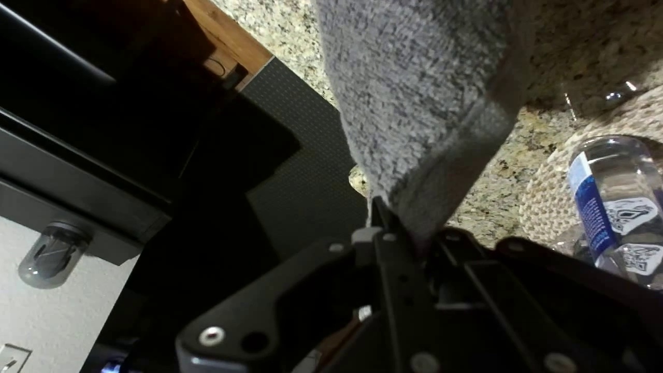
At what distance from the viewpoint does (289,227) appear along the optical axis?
2.466 meters

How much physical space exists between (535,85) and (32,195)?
3.961 feet

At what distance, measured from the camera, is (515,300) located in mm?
90

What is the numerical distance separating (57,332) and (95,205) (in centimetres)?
41.8

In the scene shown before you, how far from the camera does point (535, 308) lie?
8.7 cm

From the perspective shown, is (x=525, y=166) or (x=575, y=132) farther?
(x=525, y=166)

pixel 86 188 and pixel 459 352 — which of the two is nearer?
pixel 459 352

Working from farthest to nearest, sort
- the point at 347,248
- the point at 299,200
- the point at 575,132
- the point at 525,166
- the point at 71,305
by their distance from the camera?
the point at 299,200
the point at 71,305
the point at 525,166
the point at 575,132
the point at 347,248

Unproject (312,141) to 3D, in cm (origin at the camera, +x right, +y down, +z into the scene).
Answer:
(-10.6, -22.4, 186.4)

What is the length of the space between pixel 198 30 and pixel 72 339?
1161 mm

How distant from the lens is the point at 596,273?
109 mm

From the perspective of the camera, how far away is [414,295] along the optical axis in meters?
0.092

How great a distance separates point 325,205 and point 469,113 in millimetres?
2122

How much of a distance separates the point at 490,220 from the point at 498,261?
0.437m

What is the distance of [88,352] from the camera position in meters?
1.178

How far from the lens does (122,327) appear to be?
232.9 cm

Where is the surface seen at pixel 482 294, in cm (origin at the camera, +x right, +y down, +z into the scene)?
(3.8, 2.8, 9.7)

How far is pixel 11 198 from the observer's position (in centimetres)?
103.8

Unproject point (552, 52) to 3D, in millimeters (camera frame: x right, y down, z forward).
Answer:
(203, -125, 353)

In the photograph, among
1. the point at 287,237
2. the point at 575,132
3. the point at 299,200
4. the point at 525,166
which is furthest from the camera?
the point at 287,237

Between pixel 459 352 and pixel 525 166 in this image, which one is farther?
pixel 525 166

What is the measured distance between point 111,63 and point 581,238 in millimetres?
1162

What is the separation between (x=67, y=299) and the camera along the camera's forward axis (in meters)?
1.173
